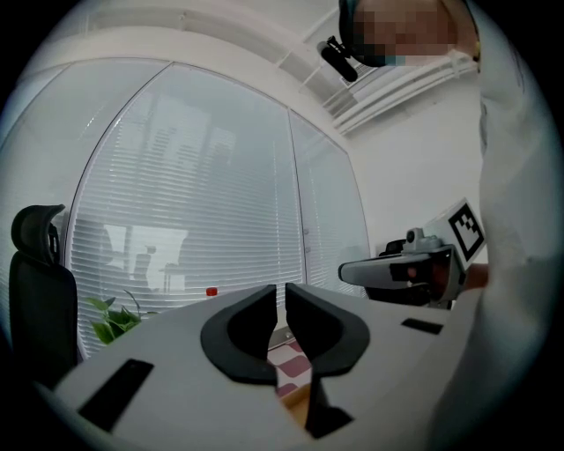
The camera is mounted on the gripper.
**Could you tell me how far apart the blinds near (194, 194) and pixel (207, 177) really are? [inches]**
About 3.9 in

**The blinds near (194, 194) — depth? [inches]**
About 18.8 in

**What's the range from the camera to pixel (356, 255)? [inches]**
About 45.2 in

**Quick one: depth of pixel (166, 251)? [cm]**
About 38.0 cm

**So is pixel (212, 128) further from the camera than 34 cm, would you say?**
Yes

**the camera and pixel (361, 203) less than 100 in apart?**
Yes

